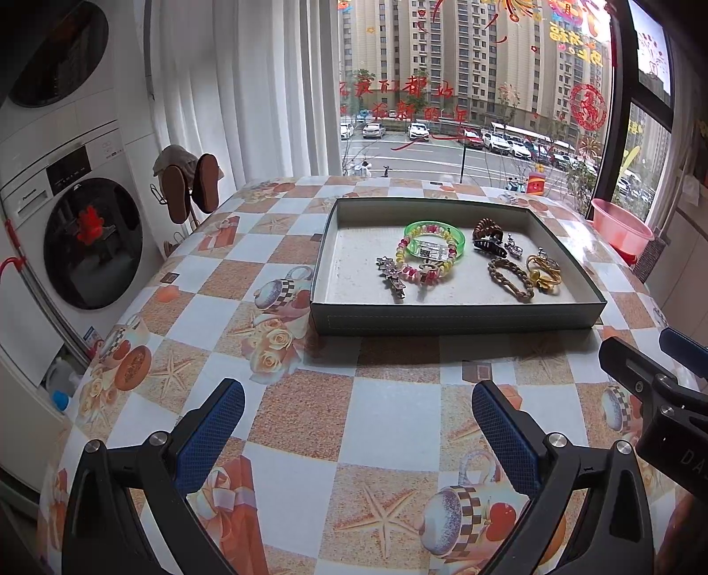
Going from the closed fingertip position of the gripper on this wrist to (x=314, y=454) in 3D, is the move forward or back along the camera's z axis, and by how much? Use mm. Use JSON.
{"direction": "forward", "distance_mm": 23}

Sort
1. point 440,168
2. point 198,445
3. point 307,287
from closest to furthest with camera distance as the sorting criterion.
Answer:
1. point 198,445
2. point 307,287
3. point 440,168

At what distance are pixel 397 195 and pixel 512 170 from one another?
3.307ft

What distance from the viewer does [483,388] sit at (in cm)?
9.3

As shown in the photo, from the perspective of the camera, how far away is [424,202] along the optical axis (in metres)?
0.34

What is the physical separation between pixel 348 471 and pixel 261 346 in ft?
0.41

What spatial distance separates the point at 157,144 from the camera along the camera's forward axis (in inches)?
38.16

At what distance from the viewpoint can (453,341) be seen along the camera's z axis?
21.5 cm

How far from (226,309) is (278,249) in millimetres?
111

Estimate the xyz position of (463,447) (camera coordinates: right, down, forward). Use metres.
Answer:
(0.069, 0.094, 0.151)

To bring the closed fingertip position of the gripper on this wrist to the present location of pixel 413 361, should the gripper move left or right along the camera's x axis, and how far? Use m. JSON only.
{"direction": "right", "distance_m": 0.043}

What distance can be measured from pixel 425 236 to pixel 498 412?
271 millimetres

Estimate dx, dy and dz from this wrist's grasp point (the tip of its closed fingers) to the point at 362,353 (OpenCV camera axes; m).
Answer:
(0.004, 0.005, 0.081)

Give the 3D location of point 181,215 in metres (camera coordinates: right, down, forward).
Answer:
(-0.680, -0.337, 0.861)

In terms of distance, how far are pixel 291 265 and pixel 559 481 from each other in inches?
11.83

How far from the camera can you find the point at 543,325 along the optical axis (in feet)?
0.68

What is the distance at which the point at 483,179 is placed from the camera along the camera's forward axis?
1.11 meters

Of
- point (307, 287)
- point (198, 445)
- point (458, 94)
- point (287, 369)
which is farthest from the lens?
point (458, 94)

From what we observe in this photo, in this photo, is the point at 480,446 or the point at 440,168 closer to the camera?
the point at 480,446

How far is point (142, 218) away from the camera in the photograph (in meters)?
0.86

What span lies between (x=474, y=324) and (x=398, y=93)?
115.1cm

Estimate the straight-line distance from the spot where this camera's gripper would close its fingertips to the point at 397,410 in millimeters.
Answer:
65

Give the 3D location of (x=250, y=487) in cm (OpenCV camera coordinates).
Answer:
(-6.7, 11.6, 13.4)

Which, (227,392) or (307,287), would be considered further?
(307,287)

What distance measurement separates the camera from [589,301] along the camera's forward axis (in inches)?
8.46

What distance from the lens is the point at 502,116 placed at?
875 millimetres

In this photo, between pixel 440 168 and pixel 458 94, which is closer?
pixel 458 94
